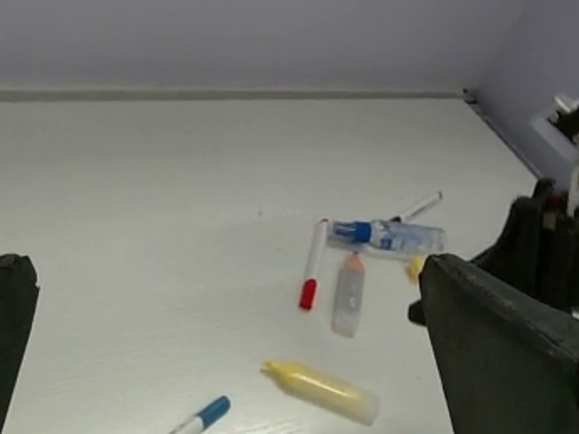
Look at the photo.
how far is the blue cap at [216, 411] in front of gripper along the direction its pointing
Approx. 105mm.
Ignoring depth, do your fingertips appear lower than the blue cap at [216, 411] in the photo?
No.
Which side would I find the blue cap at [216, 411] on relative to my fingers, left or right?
Left, that's it.
